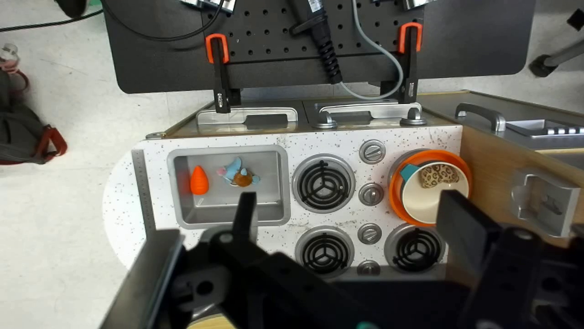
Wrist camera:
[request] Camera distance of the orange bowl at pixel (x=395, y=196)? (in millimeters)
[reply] 665 millimeters
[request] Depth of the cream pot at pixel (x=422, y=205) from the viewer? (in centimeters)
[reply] 67.5 centimeters
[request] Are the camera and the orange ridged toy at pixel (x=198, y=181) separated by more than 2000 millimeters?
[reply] No
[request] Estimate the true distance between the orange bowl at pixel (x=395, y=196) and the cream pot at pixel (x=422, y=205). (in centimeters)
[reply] 6.2 centimeters
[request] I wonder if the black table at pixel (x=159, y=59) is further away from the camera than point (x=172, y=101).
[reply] No
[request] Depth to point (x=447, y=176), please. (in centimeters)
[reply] 64.6 centimeters
